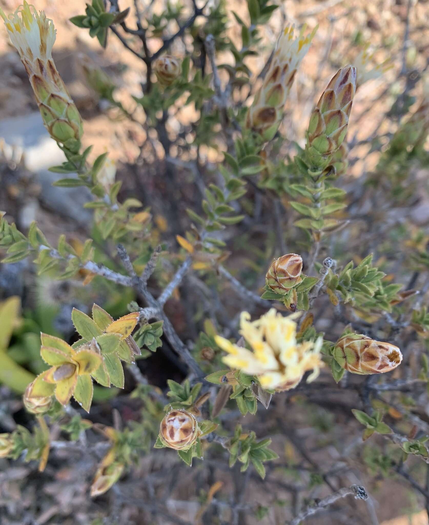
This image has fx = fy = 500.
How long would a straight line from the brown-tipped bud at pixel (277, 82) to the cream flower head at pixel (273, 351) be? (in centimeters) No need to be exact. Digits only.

10

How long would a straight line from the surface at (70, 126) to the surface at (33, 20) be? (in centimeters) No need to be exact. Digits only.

3

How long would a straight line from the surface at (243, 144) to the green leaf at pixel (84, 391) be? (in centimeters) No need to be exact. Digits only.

11

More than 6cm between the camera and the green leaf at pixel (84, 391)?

Yes

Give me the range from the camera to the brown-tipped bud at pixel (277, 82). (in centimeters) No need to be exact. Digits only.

18

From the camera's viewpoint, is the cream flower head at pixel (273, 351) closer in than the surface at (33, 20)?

Yes

